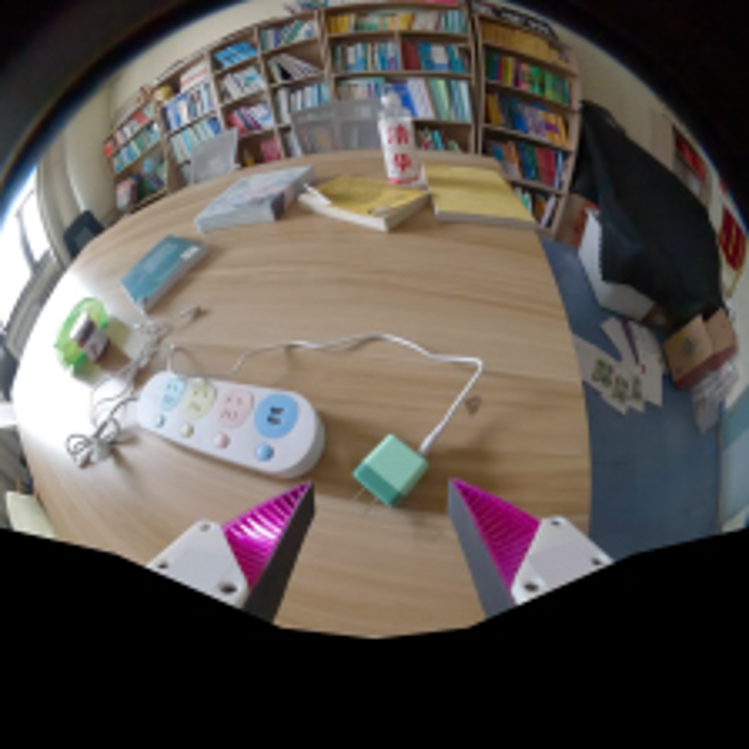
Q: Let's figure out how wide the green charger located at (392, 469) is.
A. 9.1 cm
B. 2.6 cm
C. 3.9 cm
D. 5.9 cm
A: C
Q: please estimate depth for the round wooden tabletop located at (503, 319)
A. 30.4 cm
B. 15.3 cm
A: A
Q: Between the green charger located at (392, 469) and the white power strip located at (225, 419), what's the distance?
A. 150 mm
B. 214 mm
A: A
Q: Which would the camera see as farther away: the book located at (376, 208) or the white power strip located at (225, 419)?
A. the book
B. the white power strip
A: A
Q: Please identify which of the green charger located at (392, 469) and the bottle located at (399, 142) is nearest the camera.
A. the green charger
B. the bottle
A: A
